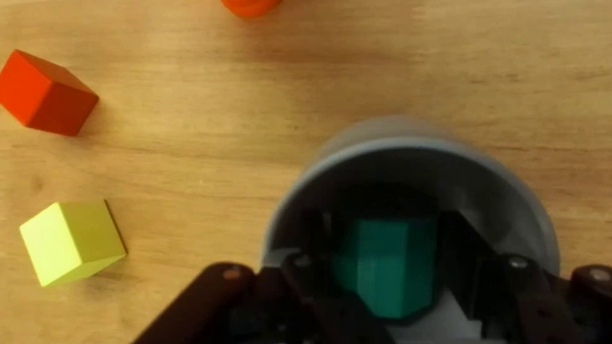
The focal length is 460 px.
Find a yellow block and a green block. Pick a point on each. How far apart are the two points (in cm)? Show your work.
Yellow block: pixel (73, 245), depth ≈ 22.3 cm
Green block: pixel (386, 268), depth ≈ 15.4 cm
Difference across the image ≈ 13.7 cm
Depth difference = 22.3 - 15.4 = 6.9 cm
Total distance = sqrt(difference across the image^2 + depth difference^2) = sqrt(13.7^2 + 6.9^2) = 15.3 cm
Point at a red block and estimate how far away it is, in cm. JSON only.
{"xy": [45, 94], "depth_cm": 22.8}
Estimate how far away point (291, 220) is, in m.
0.156
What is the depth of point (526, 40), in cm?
19.2
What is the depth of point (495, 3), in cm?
19.7
